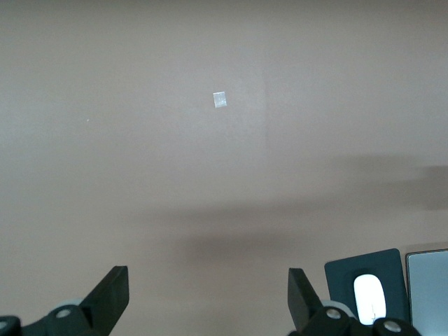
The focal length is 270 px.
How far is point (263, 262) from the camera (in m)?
0.58
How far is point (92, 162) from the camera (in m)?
0.57
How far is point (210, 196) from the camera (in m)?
0.57
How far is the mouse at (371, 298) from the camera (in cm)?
56.8
